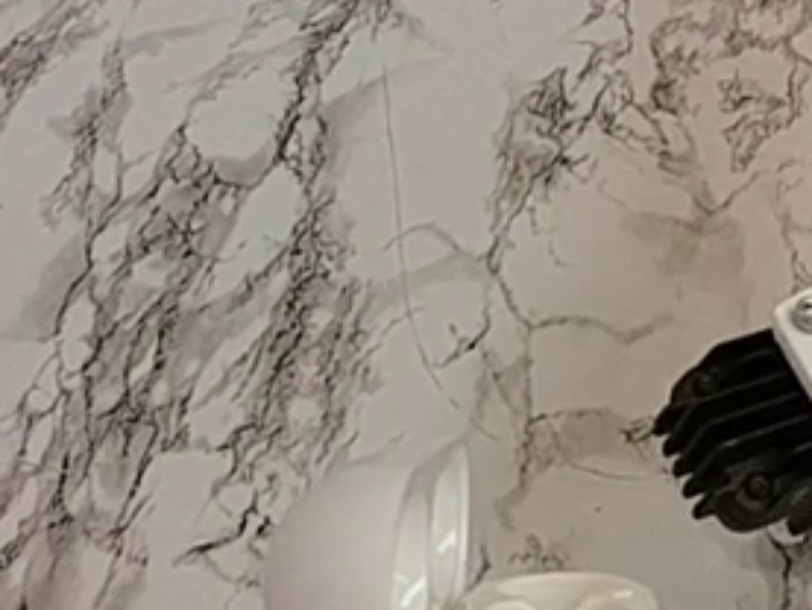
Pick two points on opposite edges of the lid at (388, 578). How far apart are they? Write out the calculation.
Physical size ≈ 1.6 cm
Endpoints: (277, 535), (452, 603)
Apparent size = √((452 − 277)² + (603 − 535)²) = 188 px
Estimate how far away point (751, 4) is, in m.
0.534
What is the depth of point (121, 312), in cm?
35.2
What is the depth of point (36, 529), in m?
0.288
